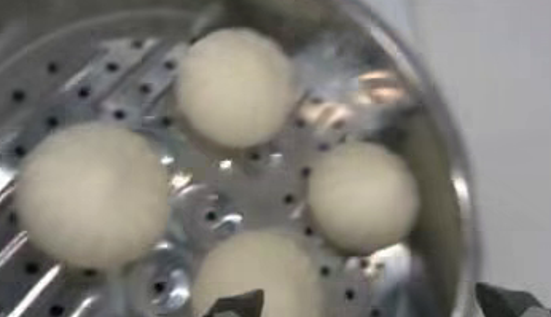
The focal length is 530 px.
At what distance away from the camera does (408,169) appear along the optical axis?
12.98 inches

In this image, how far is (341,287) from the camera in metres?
0.330

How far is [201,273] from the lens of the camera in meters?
0.276

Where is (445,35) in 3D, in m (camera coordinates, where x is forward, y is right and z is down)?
(0.630, 0.210, -0.151)

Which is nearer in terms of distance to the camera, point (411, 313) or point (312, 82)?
point (411, 313)

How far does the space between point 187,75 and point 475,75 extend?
1.256 ft

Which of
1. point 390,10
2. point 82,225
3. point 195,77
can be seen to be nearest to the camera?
point 82,225

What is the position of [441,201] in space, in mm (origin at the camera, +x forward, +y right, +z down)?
(318, 104, 27)

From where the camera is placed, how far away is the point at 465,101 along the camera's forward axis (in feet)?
1.937

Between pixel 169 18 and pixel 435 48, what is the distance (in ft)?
1.283

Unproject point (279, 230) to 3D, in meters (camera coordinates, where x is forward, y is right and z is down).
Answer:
(0.335, 0.003, 0.046)

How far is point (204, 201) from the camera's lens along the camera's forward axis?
0.328 meters

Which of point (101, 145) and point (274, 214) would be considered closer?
point (101, 145)

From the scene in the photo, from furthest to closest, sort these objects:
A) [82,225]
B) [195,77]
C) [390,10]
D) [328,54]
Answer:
[390,10]
[328,54]
[195,77]
[82,225]

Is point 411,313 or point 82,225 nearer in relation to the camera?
point 82,225

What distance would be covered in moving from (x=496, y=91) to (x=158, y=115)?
1.241 ft

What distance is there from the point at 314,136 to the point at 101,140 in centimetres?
14.5

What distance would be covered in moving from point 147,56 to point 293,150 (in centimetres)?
11.1

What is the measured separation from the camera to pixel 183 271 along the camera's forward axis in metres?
0.307

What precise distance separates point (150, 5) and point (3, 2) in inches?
3.80

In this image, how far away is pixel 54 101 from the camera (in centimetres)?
32.1

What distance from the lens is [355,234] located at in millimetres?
316

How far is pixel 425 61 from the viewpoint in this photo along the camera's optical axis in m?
0.655
